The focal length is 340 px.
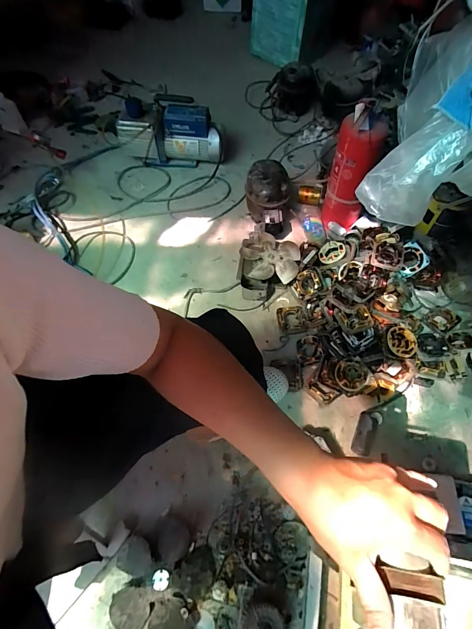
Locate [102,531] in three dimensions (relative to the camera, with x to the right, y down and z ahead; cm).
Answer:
(-27.0, 44.5, 76.5)

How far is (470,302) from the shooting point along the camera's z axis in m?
0.945

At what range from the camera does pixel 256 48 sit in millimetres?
1599

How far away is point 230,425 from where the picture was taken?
33.9 cm

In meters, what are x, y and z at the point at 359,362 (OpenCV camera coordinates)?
(0.305, 0.115, 0.818)

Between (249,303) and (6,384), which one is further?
(249,303)

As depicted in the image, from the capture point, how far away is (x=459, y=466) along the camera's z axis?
0.780m

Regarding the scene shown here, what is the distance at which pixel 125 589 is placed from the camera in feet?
2.292

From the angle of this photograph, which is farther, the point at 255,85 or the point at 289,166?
the point at 255,85

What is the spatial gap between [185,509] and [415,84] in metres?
1.002

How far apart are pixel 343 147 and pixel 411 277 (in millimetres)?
418

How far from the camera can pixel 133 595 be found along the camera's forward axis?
69.1cm

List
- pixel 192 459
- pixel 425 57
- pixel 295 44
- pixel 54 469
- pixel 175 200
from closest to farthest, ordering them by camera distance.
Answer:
1. pixel 54 469
2. pixel 425 57
3. pixel 192 459
4. pixel 175 200
5. pixel 295 44

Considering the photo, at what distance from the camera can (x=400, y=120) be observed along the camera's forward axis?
0.653 m

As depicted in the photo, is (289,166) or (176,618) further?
(289,166)

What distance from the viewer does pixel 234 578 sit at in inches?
27.92

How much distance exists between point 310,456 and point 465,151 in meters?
0.501

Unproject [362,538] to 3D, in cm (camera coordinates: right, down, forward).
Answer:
(10.0, 17.4, 27.2)

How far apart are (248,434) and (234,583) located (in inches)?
22.01

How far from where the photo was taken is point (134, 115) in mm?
1157

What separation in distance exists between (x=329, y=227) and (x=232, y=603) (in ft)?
3.241

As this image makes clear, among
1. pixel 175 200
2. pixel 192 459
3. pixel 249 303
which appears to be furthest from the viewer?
pixel 175 200

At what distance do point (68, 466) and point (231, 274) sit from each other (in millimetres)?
683
